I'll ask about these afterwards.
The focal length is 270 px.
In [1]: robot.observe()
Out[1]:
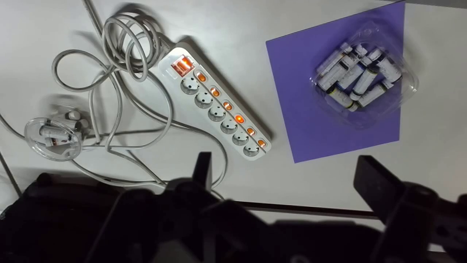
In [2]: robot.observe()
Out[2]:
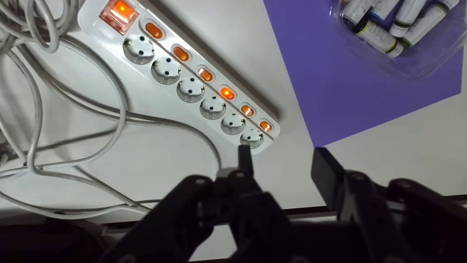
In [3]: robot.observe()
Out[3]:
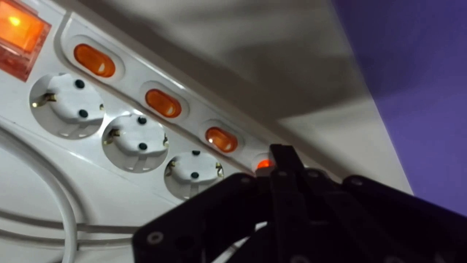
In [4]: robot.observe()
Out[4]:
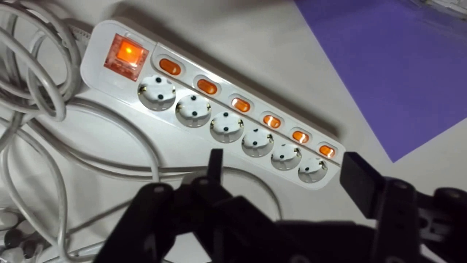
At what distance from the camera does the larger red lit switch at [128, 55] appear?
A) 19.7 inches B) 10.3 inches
B
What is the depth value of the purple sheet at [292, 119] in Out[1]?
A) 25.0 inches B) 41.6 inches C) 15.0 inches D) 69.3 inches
A
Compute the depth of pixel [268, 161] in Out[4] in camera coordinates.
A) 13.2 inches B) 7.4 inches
A
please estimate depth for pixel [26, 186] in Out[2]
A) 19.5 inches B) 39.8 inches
A
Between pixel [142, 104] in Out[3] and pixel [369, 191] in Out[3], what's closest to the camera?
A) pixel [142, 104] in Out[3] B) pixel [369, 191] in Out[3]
B
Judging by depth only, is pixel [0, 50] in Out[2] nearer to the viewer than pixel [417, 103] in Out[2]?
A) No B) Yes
B
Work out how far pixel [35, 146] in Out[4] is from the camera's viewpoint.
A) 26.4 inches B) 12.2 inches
B
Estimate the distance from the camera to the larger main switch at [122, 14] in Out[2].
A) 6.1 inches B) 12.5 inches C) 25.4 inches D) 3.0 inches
B
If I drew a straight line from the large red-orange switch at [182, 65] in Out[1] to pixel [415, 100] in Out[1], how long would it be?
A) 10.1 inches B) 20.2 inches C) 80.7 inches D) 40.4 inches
B
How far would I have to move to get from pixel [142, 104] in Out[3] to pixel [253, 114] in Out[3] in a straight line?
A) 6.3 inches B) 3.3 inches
B
